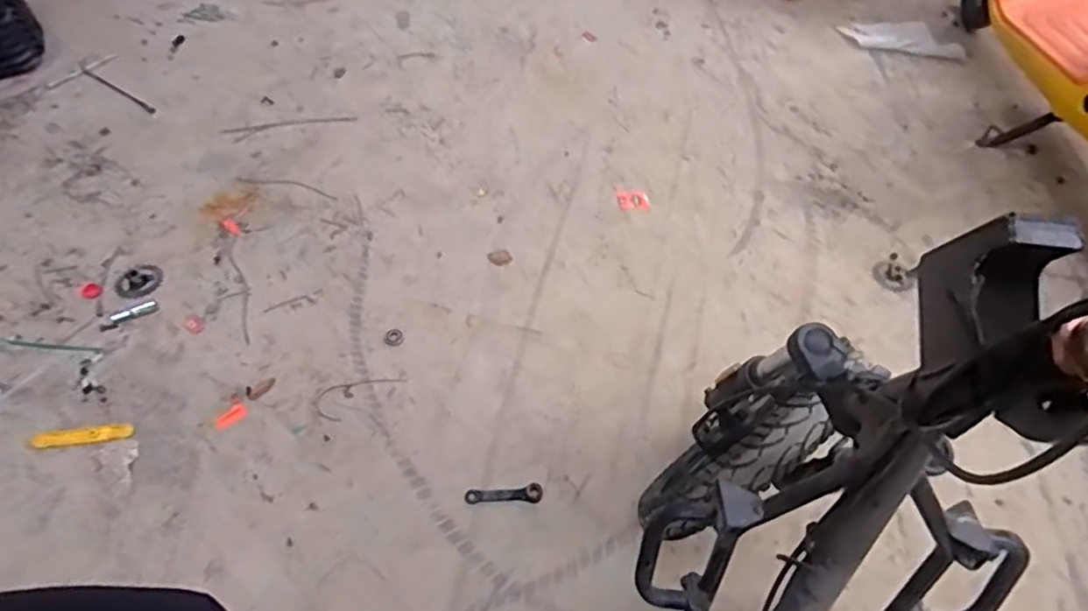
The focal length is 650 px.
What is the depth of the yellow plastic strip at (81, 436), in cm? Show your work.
Edges: (29, 442), (134, 429)
Real span ≈ 17.8 cm
Apparent span = √((134 - 29)² + (442 - 429)²) = 106 px
Depth = focal length · real span / apparent span = 650 · 17.8 / 106 = 109.2 cm
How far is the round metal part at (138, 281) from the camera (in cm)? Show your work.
Edges: (115, 292), (162, 270)
Real span ≈ 10.2 cm
Apparent span = √((162 - 115)² + (292 - 270)²) = 52 px
Depth = focal length · real span / apparent span = 650 · 10.2 / 52 = 127.5 cm
